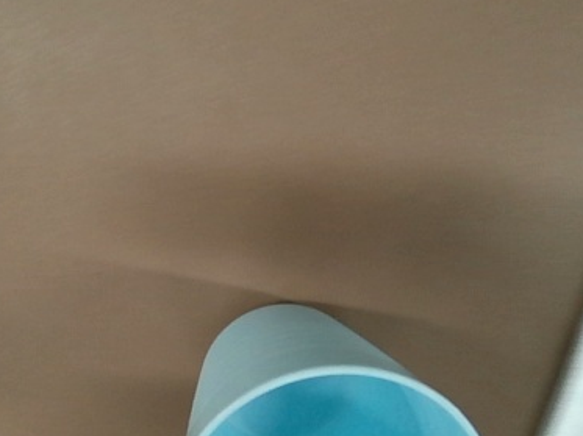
1. In this image, is pixel (210, 188) over 0.09m away from the camera? (Y/N)
Y
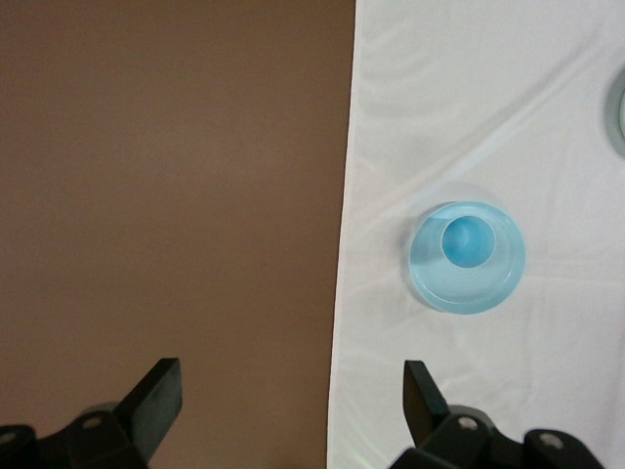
2. In this image, is pixel (186, 284) over 0.4m away from the camera? (Y/N)
Y
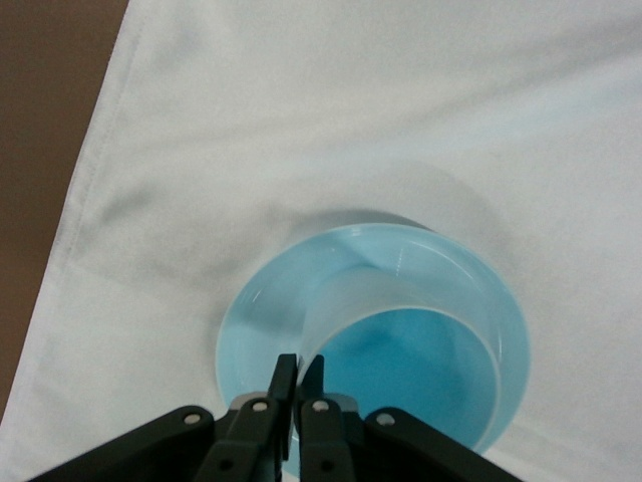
3. In this image, is pixel (529, 33) over 0.4m away from the camera? (Y/N)
N
